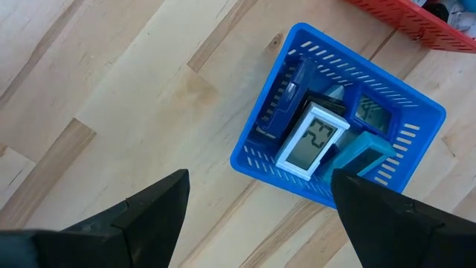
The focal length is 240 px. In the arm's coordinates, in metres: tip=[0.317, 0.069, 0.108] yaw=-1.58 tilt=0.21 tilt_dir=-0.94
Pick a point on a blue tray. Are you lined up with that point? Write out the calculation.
Blue tray: pixel (256, 161)
Spot straight below the gripper: (239, 142)
Offset right in the image: about 0.017 m
Offset up in the image: about -0.022 m
Image right, in the arm's axes = (cos(yaw), sin(yaw)) = (cos(-1.58), sin(-1.58)) = (-0.009, -1.000)
Image up, in the arm's axes = (-sin(yaw), cos(yaw)) = (1.000, -0.009)
Move = offset right * image right + offset up * image up = 0.017 * (-0.009, -1.000) + (-0.022) * (1.000, -0.009) = (-0.022, -0.017) m
Goal = tip + move = (0.317, 0.069) + (-0.022, -0.017) = (0.295, 0.052) m
Distance to move = sqrt((-0.022)^2 + (-0.017)^2) = 0.028 m
Lined up (within 0.02 m)? 0.028 >= 0.02, so no
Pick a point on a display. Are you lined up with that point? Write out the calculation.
Display: pixel (314, 140)
Spot straight below the gripper: (239, 142)
Offset right in the image: about 0.067 m
Offset up in the image: about -0.005 m
Image right, in the arm's axes = (cos(yaw), sin(yaw)) = (cos(-1.58), sin(-1.58)) = (-0.009, -1.000)
Image up, in the arm's axes = (-sin(yaw), cos(yaw)) = (1.000, -0.009)
Move = offset right * image right + offset up * image up = 0.067 * (-0.009, -1.000) + (-0.005) * (1.000, -0.009) = (-0.006, -0.067) m
Goal = tip + move = (0.317, 0.069) + (-0.006, -0.067) = (0.311, 0.002) m
Distance to move = sqrt((-0.006)^2 + (-0.067)^2) = 0.067 m
Lined up (within 0.02 m)? 0.067 >= 0.02, so no
